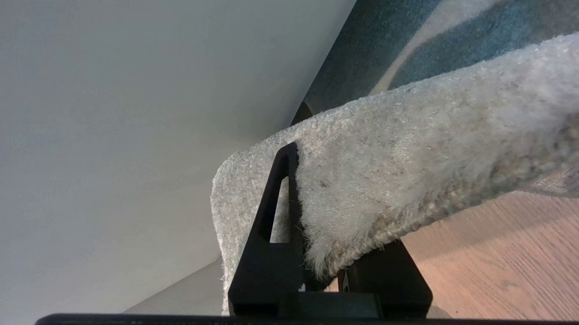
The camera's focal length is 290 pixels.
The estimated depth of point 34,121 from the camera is 5 inches.
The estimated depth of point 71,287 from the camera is 12 inches.
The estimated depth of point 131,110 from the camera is 6 inches.
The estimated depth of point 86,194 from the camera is 7 inches.
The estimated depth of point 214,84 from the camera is 6 inches.
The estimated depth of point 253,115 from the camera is 9 inches.
